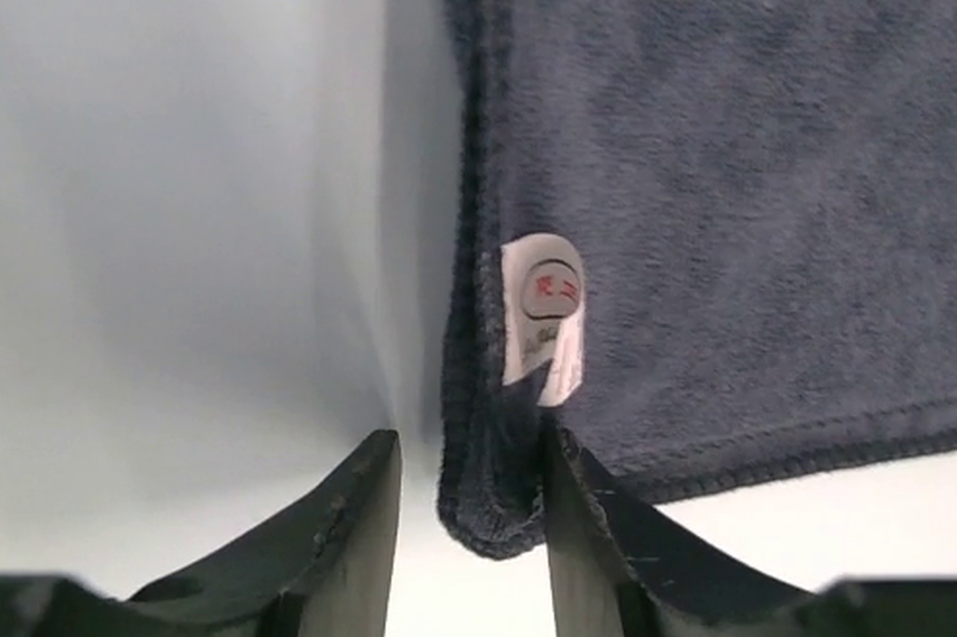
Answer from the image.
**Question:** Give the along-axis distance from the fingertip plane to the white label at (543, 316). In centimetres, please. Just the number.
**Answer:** 1.1

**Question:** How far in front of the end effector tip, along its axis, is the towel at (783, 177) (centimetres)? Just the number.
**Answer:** 3.7

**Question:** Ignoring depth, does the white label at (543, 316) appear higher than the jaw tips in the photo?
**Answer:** yes

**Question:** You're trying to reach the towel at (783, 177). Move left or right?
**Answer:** right

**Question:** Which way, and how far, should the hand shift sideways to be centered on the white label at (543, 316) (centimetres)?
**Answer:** 1.5 to the right

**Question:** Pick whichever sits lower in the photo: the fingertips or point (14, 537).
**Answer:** point (14, 537)

